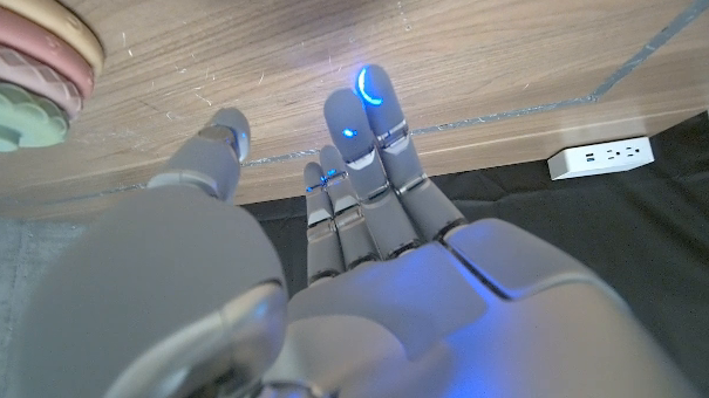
- pixel (286, 55) depth estimate: 0.218 m
- camera-to-pixel (294, 54) distance: 0.217 m
- pixel (141, 50) to pixel (89, 20) depth separation: 0.026 m
- pixel (561, 22)–pixel (89, 20) distance: 0.340 m
